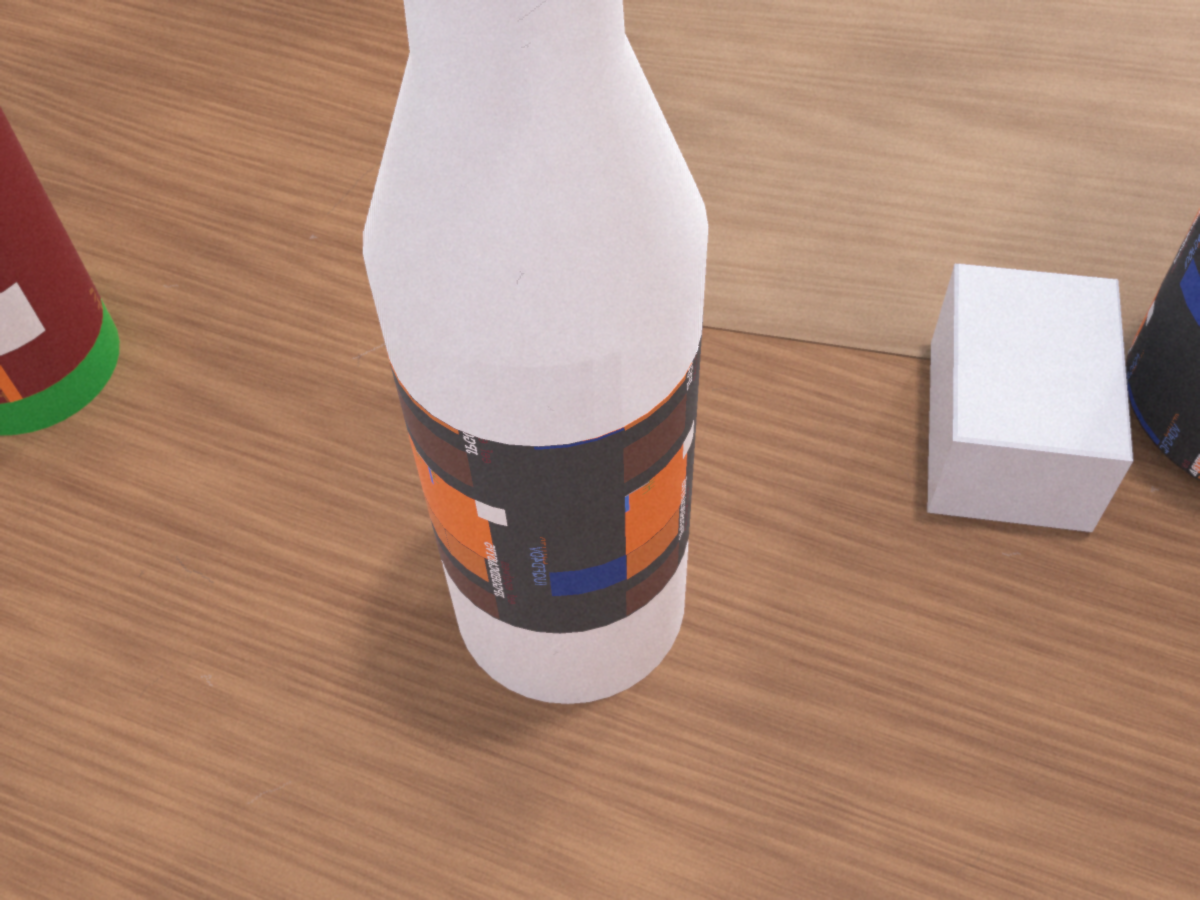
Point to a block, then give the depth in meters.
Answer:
(1028,398), 0.327 meters

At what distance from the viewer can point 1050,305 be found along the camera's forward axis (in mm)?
344

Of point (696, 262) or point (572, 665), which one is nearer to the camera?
point (696, 262)

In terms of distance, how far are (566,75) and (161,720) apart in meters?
0.21

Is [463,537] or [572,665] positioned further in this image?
[572,665]

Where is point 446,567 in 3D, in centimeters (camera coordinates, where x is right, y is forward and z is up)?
(-3.5, 29.7, -2.7)

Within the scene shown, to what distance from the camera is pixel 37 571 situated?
35.0 centimetres

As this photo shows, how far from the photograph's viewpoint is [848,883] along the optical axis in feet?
0.98

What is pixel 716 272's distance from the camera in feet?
1.31

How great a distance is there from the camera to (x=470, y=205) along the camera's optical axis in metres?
0.20

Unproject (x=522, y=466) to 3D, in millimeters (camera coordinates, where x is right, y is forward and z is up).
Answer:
(-14, 235, -3)

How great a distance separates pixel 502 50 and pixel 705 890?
0.660ft

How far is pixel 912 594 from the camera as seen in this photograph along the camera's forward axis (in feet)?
1.11

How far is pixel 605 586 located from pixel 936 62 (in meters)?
0.27

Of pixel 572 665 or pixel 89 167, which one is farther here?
pixel 89 167

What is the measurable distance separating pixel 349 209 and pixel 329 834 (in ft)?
0.67

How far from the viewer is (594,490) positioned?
244 mm

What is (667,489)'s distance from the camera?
0.26 meters
